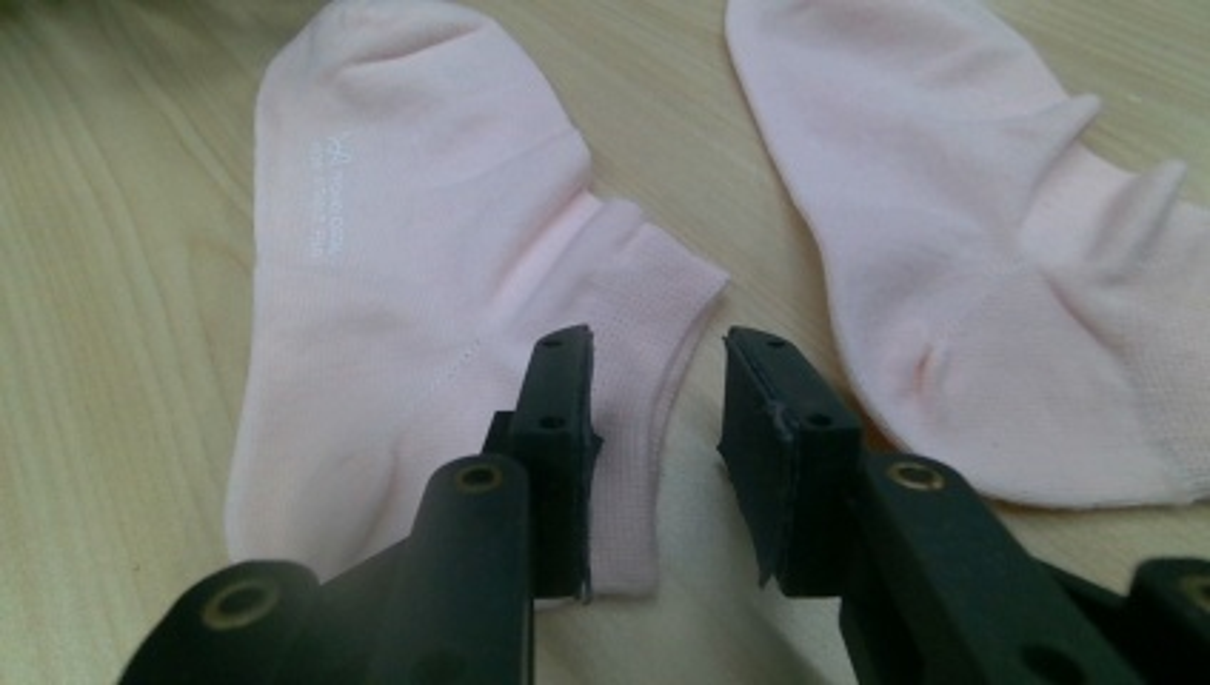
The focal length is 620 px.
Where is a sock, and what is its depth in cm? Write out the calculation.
Pixel: (443, 249)
Endpoints: (255, 279), (705, 314)
Size in the image = √((705 - 255)² + (314 - 279)²) = 451 px
Physical size ≈ 10.1 cm
Distance from the camera = focal length × physical size / size in the image = 620 × 10.1 / 451 = 13.9 cm
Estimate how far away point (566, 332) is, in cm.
9.6
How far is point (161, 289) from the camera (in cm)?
14.3
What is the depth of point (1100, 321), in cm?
12.4
